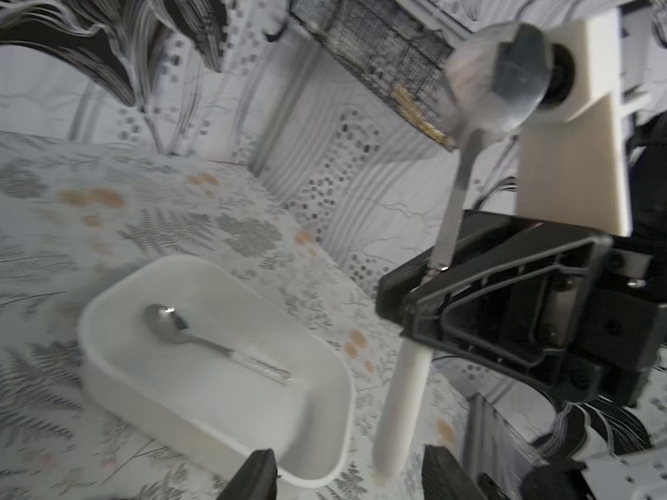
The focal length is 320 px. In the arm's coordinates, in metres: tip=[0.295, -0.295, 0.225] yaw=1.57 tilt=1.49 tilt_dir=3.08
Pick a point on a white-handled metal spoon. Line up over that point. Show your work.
White-handled metal spoon: pixel (403, 403)
Spot straight below the gripper: below the picture
Error right in the picture ≈ 0.025 m
Error up in the picture ≈ 0.028 m
Picture right, in the arm's axes = (cos(yaw), sin(yaw)) = (cos(1.57), sin(1.57)) = (0.001, 1.000)
Picture up, in the arm's axes = (-sin(yaw), cos(yaw)) = (-1.000, 0.001)
Move = error right · picture right + error up · picture up = 0.025 · (0.001, 1.000) + 0.028 · (-1.000, 0.001) = (-0.028, 0.025) m
Target = tip + move = (0.295, -0.295) + (-0.028, 0.025) = (0.267, -0.270) m
Distance to move = √((-0.028)² + 0.025²) = 0.038 m
Lined up already (within 0.02 m)? 0.038 ≥ 0.02, so no
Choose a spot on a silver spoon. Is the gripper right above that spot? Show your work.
Silver spoon: pixel (202, 339)
Spot straight below the gripper: below the picture
Error right in the picture ≈ -0.043 m
Error up in the picture ≈ 0.210 m
Picture right, in the arm's axes = (cos(yaw), sin(yaw)) = (cos(1.57), sin(1.57)) = (0.001, 1.000)
Picture up, in the arm's axes = (-sin(yaw), cos(yaw)) = (-1.000, 0.001)
Move = error right · picture right + error up · picture up = -0.043 · (0.001, 1.000) + 0.210 · (-1.000, 0.001) = (-0.210, -0.043) m
Target = tip + move = (0.295, -0.295) + (-0.210, -0.043) = (0.085, -0.338) m
Distance to move = √((-0.210)² + (-0.043)²) = 0.214 m
Lined up (within 0.02 m)? 0.214 ≥ 0.02, so no
